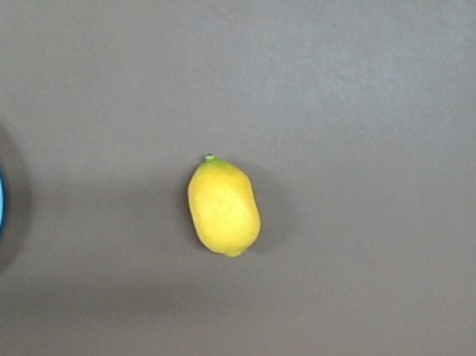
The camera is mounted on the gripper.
Give me the width of the lemon at pixel (x=225, y=214), please. I need it in cm. Round it.
=> 6 cm
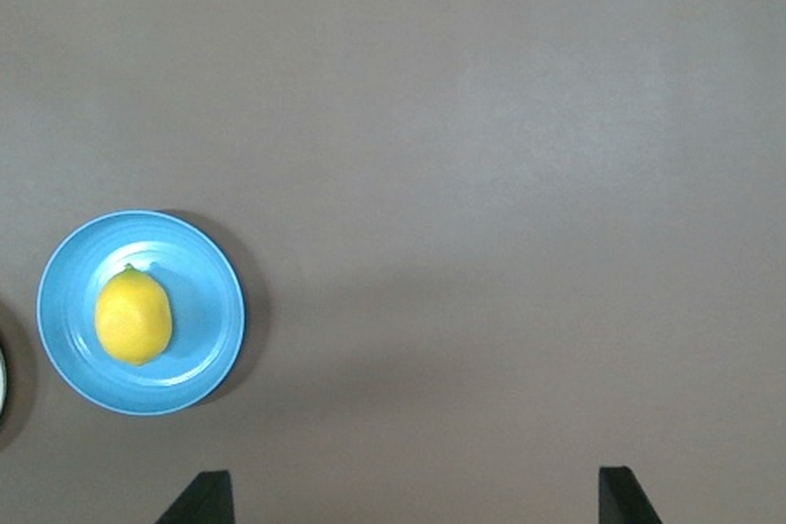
Give me the width of the blue plate at pixel (x=159, y=243), please. I need it in cm. Round it.
=> 20 cm
